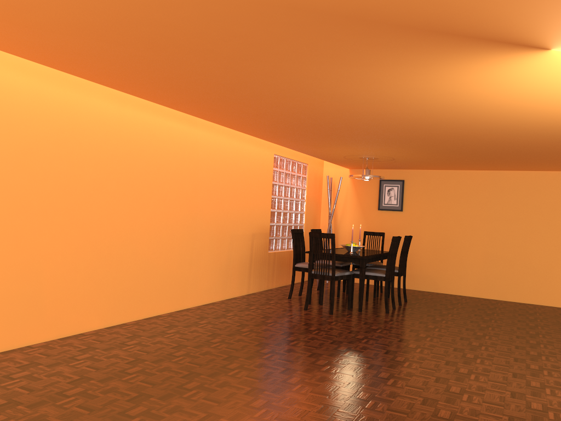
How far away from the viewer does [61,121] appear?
131 inches

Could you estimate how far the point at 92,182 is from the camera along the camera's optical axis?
3593 millimetres

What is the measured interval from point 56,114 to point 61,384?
1.77m

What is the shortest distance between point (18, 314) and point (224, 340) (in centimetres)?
139

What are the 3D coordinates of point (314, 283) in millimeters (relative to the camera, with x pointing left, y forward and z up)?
(-486, 7008, -1047)

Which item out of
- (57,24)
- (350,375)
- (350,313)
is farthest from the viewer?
(350,313)

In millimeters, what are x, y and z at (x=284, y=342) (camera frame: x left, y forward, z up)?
(-31, 3640, -991)

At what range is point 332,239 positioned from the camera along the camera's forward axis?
4.80m

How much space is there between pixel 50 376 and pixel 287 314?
241cm

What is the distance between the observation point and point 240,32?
205 cm

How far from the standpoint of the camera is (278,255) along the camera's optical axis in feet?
20.9

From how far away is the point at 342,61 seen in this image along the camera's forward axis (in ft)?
7.72

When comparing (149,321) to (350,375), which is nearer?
(350,375)

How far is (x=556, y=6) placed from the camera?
1.64 m

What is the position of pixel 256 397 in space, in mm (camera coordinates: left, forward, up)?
(124, 2525, -972)

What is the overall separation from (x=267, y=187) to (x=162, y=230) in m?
1.97

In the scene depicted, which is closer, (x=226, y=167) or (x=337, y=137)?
(x=337, y=137)

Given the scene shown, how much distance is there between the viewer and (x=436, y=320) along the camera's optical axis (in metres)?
4.83

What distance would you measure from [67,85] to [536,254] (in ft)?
18.9

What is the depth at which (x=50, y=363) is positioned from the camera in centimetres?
286

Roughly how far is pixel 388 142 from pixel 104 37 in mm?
3113

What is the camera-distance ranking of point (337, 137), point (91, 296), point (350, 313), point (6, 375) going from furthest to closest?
point (350, 313) → point (337, 137) → point (91, 296) → point (6, 375)

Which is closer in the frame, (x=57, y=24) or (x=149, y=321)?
(x=57, y=24)
